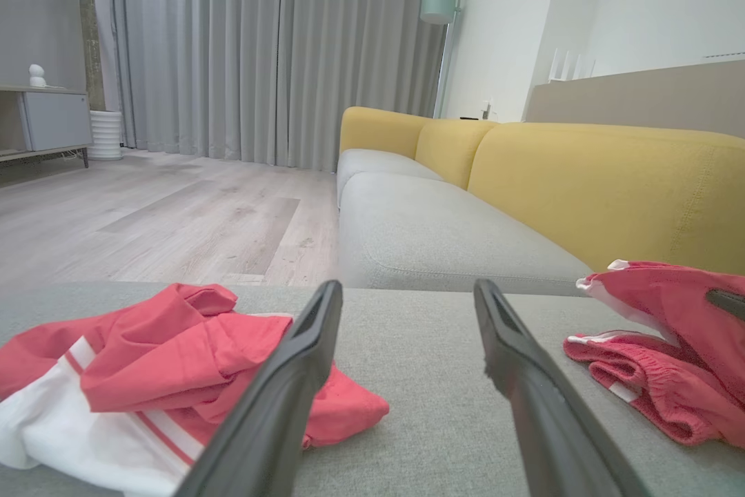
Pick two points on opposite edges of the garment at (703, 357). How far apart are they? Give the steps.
Physical size ≈ 13.2 cm
Opposite edges: (687, 444), (719, 273)
Size in pixels = √((719 - 687)² + (444 - 273)²) = 174 px
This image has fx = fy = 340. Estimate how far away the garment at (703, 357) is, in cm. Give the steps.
Distance = focal length × physical size / size in pixels = 340 × 13.2 / 174 = 25.8 cm
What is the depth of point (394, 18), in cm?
309.9
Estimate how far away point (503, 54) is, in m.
2.062
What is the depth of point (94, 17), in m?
2.220
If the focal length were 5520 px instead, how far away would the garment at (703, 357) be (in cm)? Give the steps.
Distance = focal length × physical size / size in pixels = 5520 × 13.2 / 174 = 418.8 cm
